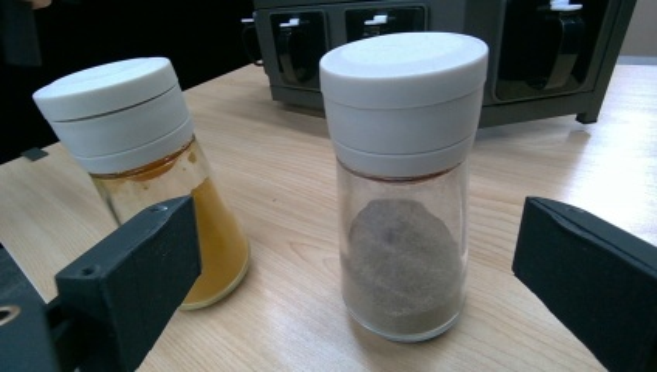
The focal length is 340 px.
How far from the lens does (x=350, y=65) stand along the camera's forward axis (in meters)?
0.116

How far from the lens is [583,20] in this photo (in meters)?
0.276

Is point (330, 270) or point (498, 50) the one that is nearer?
point (330, 270)

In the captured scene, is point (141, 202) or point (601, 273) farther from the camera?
point (141, 202)

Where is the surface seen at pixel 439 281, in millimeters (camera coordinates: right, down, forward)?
(51, 43, 152)

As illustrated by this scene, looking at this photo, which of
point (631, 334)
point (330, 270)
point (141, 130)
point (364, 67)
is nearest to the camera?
point (631, 334)

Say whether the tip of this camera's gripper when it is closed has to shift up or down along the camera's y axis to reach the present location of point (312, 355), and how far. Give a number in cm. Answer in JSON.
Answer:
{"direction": "down", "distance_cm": 7.7}

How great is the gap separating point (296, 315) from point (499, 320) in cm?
10.8

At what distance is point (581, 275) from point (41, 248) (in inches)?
14.66

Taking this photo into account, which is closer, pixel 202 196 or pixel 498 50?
pixel 202 196

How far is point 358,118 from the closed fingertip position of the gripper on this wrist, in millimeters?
32

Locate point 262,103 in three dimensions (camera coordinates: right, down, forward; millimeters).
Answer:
(-106, -138, 553)

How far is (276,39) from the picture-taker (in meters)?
0.403

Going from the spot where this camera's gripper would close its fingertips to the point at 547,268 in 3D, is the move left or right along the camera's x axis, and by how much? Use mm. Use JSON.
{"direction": "right", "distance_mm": 46}

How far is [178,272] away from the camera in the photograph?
0.272ft

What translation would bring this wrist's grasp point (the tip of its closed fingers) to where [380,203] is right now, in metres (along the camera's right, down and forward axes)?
(0.012, -0.002, 0.020)

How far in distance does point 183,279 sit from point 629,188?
0.296 metres

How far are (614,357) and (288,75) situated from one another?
37.6cm

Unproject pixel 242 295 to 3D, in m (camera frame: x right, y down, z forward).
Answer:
(-0.053, 0.068, 0.211)

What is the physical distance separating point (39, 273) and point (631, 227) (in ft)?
1.373

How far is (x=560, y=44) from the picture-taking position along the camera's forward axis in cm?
26.4

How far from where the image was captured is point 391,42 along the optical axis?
133 mm

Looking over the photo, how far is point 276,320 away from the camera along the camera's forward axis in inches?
7.53

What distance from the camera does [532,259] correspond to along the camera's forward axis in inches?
3.48

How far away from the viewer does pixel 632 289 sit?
2.48 inches

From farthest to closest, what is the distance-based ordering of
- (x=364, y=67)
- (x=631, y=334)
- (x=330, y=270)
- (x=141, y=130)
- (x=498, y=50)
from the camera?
(x=498, y=50) > (x=330, y=270) > (x=141, y=130) > (x=364, y=67) > (x=631, y=334)

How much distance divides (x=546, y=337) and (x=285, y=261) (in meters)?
0.152
